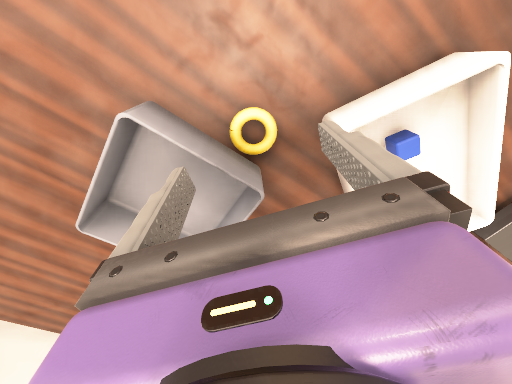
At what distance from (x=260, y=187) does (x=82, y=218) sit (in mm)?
202

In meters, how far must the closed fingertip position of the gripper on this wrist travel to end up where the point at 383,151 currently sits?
0.099

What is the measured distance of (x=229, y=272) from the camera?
0.205 ft

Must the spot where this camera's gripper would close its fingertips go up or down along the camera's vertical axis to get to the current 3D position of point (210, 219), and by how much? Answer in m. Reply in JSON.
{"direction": "down", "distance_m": 0.069}

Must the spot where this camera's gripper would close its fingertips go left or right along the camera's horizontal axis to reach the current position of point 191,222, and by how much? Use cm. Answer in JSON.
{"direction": "left", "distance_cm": 9.5}

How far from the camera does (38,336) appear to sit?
0.530m

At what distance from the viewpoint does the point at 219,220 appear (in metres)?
0.339

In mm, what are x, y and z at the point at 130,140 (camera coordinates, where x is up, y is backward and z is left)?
(61, -265, 148)

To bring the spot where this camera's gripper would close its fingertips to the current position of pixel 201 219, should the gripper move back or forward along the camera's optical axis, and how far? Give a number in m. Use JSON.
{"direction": "forward", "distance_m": 0.154}

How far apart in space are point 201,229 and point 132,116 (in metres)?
0.196

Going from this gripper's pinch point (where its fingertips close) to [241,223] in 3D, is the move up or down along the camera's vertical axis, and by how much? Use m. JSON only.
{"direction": "down", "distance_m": 0.038}

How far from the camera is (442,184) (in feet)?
0.253

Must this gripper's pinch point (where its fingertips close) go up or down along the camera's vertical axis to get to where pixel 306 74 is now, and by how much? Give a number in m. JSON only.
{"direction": "up", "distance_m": 0.103}

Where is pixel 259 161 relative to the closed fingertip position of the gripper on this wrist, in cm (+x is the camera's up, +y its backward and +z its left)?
(1.3, -11.6, -0.7)

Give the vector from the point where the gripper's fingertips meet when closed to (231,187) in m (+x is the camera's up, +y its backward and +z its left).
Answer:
(-0.021, -0.128, 0.032)

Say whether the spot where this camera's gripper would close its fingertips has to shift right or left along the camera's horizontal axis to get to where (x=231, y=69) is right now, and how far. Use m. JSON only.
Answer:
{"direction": "left", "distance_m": 0.024}

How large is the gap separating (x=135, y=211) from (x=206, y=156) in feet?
0.558

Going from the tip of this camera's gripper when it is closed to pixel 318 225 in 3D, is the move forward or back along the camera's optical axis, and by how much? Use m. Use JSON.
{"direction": "back", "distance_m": 0.118}

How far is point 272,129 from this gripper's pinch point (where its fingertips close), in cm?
9.6

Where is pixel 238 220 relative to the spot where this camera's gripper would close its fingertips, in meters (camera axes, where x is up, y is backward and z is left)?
(-0.062, -0.090, 0.019)
